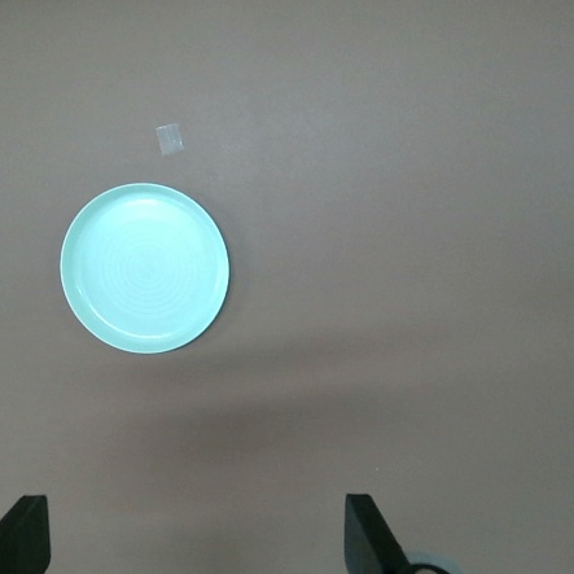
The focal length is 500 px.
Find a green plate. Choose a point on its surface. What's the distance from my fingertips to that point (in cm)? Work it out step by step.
Where the fingertips would meet: pixel (198, 506), depth ≈ 16.4 cm
Green plate: pixel (143, 270), depth ≈ 55.8 cm
Forward = object depth − fingertip depth = 55.8 − 16.4 = 39.4 cm
Right of the fingertips ≈ -8.5 cm
Down from the fingertips ≈ -11.4 cm
Straight-line distance = √(forward² + right² + down²) = √(39.4² + (-8.5)² + (-11.4)²) = 41.9 cm
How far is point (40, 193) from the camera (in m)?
0.552
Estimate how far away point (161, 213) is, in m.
0.546
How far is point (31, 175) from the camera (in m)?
0.549
